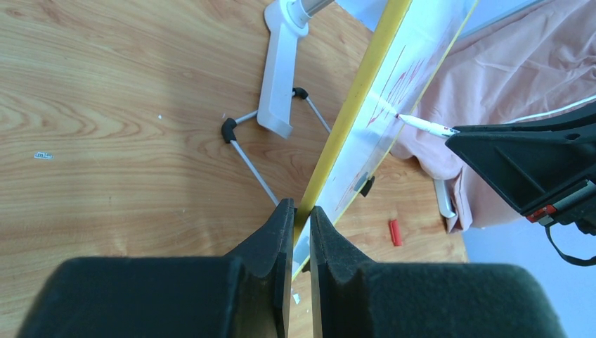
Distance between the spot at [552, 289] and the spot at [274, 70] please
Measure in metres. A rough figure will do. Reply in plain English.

A straight line from the spot at [552, 289] to the spot at [274, 70] would be 0.81 metres long.

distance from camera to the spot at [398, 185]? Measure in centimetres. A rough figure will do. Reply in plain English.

Along the camera's viewing axis, the spot at [398, 185] is 56 centimetres out.

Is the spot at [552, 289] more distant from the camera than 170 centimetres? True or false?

False.

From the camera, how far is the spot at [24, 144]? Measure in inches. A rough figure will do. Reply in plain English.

The spot at [24, 144] sits 7 inches from the camera.

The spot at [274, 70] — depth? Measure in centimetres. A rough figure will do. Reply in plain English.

The spot at [274, 70] has a depth from the camera of 34 centimetres.

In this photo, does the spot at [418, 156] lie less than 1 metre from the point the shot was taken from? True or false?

True.

